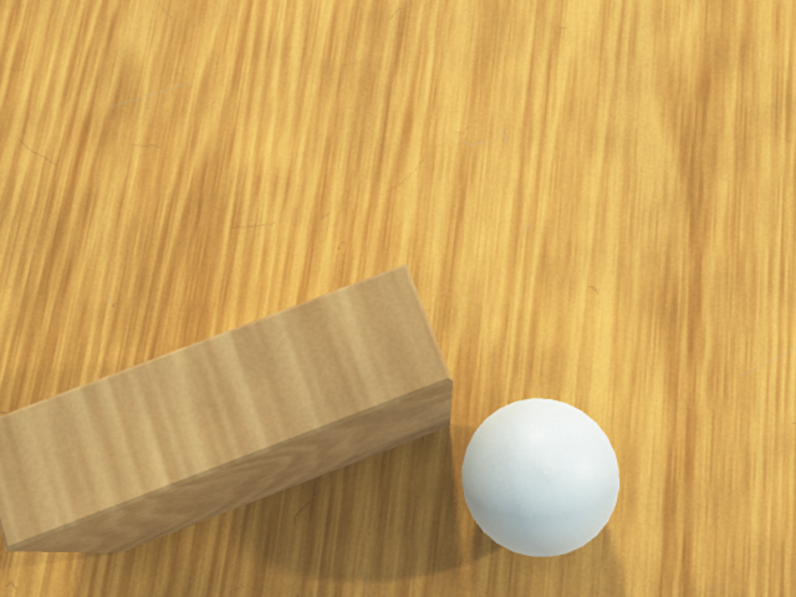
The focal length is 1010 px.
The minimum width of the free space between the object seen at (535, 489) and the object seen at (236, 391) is 0.8 cm.
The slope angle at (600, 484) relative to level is 43°.
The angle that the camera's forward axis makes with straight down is 15°.
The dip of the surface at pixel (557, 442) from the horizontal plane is 23°.
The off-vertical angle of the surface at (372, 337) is 90°.
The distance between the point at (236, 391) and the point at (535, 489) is 7.6 cm.
